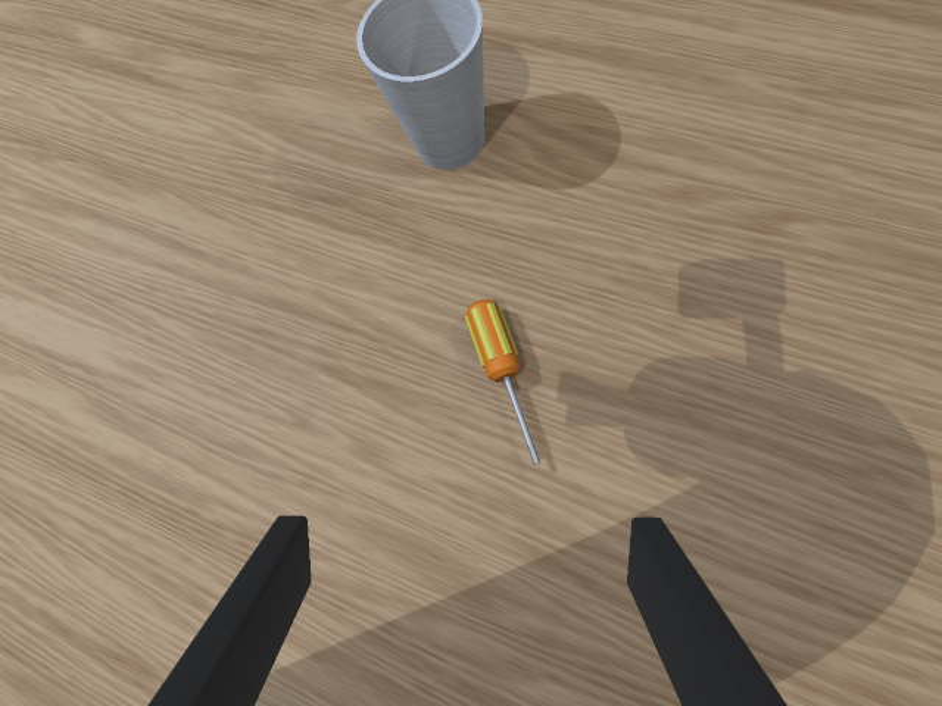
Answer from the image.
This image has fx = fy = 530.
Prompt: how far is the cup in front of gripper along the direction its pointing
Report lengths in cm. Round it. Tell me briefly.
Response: Something like 22 cm.

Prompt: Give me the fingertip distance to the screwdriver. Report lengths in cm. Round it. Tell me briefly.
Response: 21 cm away.

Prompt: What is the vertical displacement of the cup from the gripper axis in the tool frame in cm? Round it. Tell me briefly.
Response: 13 cm up relative to the gripper axis.

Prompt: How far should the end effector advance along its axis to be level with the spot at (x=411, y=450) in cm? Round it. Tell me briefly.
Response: The spot at (x=411, y=450): 20 cm.

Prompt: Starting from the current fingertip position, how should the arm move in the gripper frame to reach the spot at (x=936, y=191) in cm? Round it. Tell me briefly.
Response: 27 cm right, 8 cm up and 23 cm forward, gripper frame.

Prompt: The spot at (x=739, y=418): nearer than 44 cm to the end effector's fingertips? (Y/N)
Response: Y

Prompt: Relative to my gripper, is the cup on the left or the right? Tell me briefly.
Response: left

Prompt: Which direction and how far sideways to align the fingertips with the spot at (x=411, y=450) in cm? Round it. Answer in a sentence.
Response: My estimate is 3 cm left.

